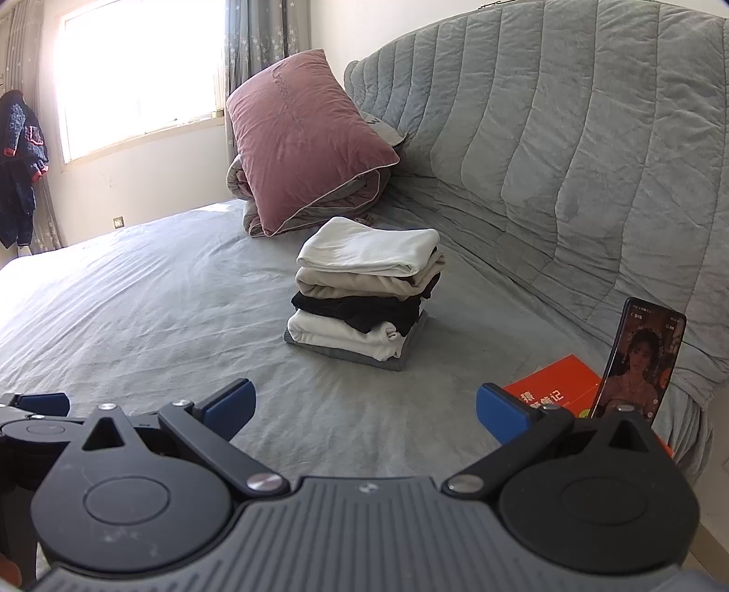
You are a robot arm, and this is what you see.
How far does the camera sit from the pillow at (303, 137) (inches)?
32.1in
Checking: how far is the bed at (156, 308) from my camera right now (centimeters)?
68.2cm
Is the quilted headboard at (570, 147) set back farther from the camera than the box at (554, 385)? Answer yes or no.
yes
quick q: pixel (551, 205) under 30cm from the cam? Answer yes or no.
no
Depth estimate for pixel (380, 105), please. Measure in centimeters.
120.2cm
